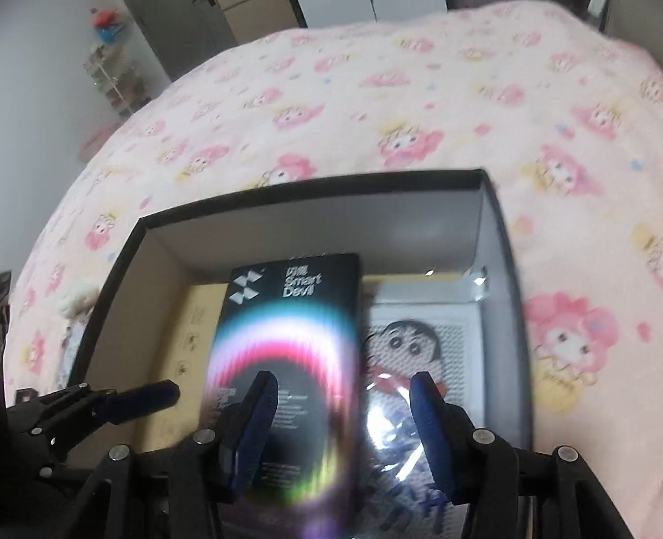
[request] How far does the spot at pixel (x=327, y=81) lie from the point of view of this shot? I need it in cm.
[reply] 51.1
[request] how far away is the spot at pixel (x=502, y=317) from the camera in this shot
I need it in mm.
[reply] 141
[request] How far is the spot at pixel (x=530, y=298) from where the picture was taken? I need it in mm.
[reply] 200
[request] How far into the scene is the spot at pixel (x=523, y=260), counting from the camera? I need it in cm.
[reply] 21.9
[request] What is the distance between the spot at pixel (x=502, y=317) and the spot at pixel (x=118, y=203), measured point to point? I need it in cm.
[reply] 62.8
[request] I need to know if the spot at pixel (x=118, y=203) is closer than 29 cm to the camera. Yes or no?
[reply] No.
